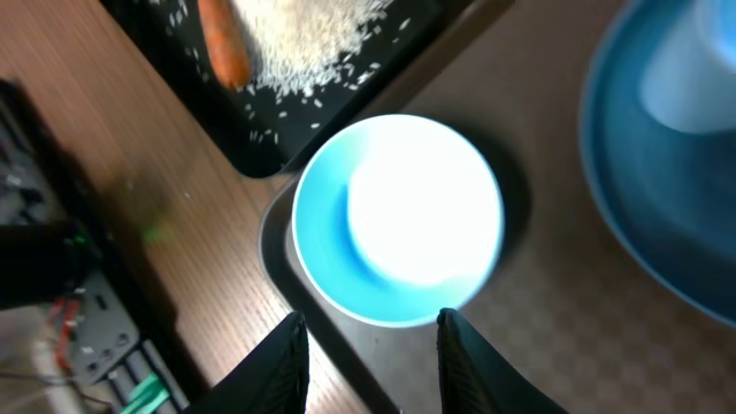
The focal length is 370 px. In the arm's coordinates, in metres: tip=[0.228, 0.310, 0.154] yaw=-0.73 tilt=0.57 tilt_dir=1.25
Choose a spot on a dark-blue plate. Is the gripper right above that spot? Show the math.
Dark-blue plate: pixel (660, 171)
Where the gripper would land: (424, 279)
Error right in the image: about 0.139 m
Error up in the image: about 0.068 m
Image right, in the arm's axes = (cos(yaw), sin(yaw)) = (cos(-0.73), sin(-0.73)) = (0.745, -0.667)
Image up, in the arm's axes = (-sin(yaw), cos(yaw)) = (0.667, 0.745)
Move = error right * image right + error up * image up = 0.139 * (0.745, -0.667) + 0.068 * (0.667, 0.745) = (0.149, -0.042) m
Target = tip + move = (0.228, 0.310) + (0.149, -0.042) = (0.377, 0.268) m
Length of the move = sqrt(0.149^2 + (-0.042)^2) = 0.155 m
Lined up (within 0.02 m)? 0.155 >= 0.02, so no
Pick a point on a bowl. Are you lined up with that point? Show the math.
Bowl: pixel (397, 219)
Where the gripper would land: (424, 279)
Error right in the image: about -0.018 m
Error up in the image: about 0.041 m
Image right, in the arm's axes = (cos(yaw), sin(yaw)) = (cos(-0.73), sin(-0.73)) = (0.745, -0.667)
Image up, in the arm's axes = (-sin(yaw), cos(yaw)) = (0.667, 0.745)
Move = error right * image right + error up * image up = -0.018 * (0.745, -0.667) + 0.041 * (0.667, 0.745) = (0.014, 0.043) m
Target = tip + move = (0.228, 0.310) + (0.014, 0.043) = (0.242, 0.353) m
Length of the move = sqrt(0.014^2 + 0.043^2) = 0.045 m
Lined up (within 0.02 m)? 0.045 >= 0.02, so no
